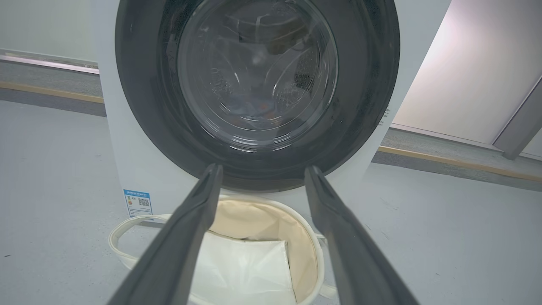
| the surface at column 344, row 95/the surface at column 407, row 217 closer to camera | the surface at column 344, row 95 |
| the surface at column 203, row 79 camera range | 43 centimetres |
| estimated depth of the surface at column 311, row 12 | 35 centimetres |
| viewer distance to the surface at column 130, row 54 | 34 centimetres |
| depth reading for the surface at column 308, row 56 | 40 centimetres |
